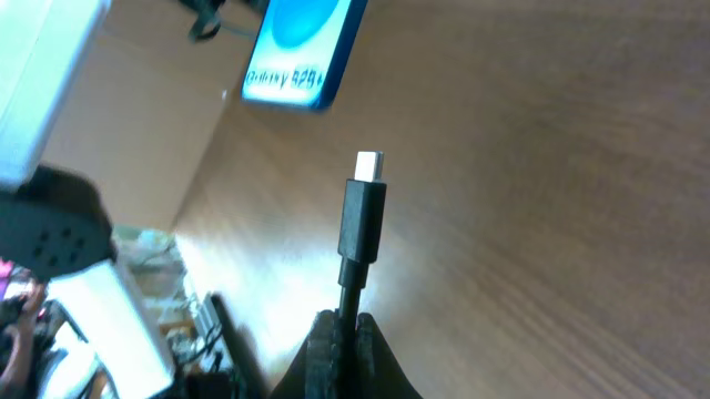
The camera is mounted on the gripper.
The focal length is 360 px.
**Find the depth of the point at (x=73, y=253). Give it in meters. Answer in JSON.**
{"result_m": 0.302}

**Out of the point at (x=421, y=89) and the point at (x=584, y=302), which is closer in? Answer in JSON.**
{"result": "point at (x=584, y=302)"}

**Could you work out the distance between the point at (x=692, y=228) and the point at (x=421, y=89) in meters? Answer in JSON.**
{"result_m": 0.300}

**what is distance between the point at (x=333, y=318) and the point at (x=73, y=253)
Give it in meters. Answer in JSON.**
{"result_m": 0.318}

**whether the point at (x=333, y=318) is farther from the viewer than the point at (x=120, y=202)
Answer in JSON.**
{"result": false}

